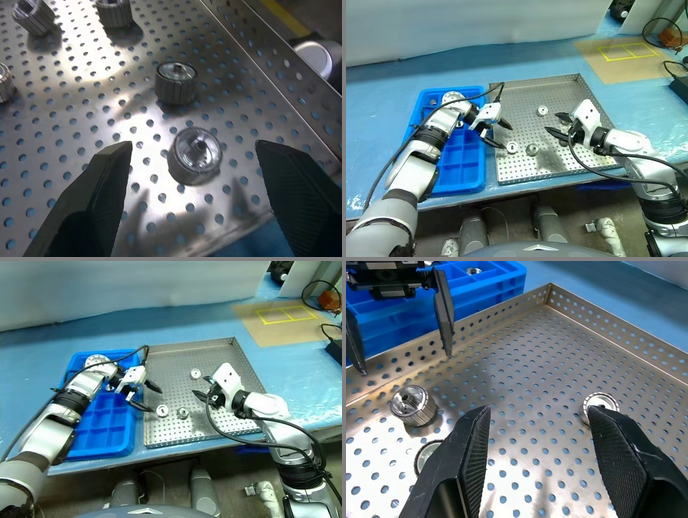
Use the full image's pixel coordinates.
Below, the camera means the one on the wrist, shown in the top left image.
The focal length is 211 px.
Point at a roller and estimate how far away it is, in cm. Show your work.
Position in the image: (194, 154)
Opposite edges: (189, 185), (201, 128)
Size in the image = √((201 - 189)² + (185 - 128)²) = 58 px
True size ≈ 4.2 cm
Distance from the camera = focal length × true size / size in the image = 211 × 4.2 / 58 = 15.3 cm
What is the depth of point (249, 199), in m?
0.144
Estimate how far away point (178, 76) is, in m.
0.169
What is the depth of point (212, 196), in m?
0.146
